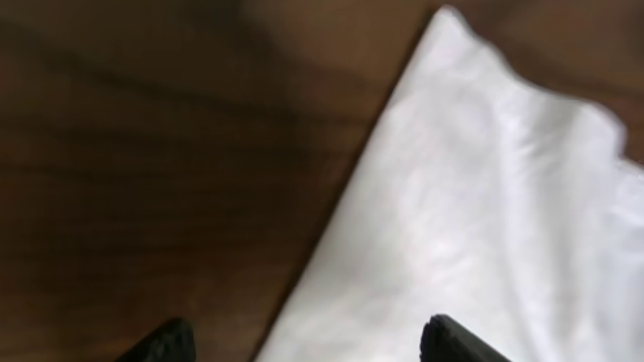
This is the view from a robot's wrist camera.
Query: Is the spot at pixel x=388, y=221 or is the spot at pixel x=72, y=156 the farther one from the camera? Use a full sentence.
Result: Seen from the camera, of the spot at pixel x=388, y=221 and the spot at pixel x=72, y=156 the further one is the spot at pixel x=388, y=221.
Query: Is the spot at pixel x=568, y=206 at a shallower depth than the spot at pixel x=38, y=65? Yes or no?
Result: no
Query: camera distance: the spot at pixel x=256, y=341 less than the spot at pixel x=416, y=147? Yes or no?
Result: yes
